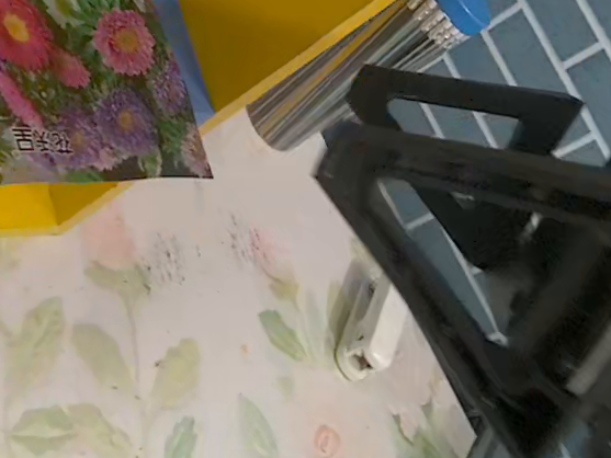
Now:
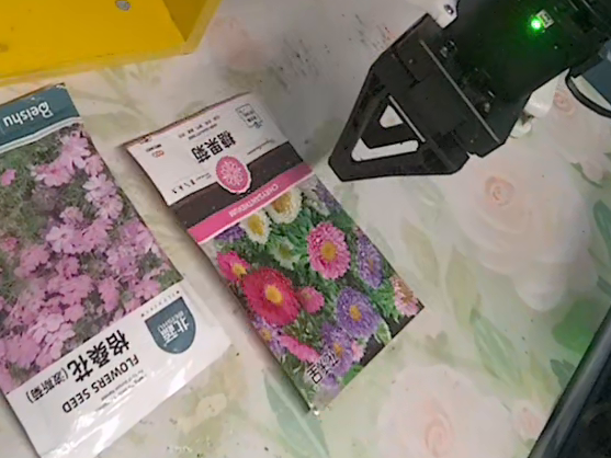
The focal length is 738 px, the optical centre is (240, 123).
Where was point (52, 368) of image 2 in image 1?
out of view
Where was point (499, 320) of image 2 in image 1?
out of view
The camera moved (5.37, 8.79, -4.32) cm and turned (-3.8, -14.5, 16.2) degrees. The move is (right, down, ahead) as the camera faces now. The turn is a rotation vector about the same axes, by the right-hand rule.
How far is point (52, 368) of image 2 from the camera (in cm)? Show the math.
Match in image 1: out of view, so can't triangulate
Estimated depth ≈ 34.2 cm
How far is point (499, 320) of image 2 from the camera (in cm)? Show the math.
Match in image 1: out of view, so can't triangulate
Estimated depth ≈ 47.8 cm
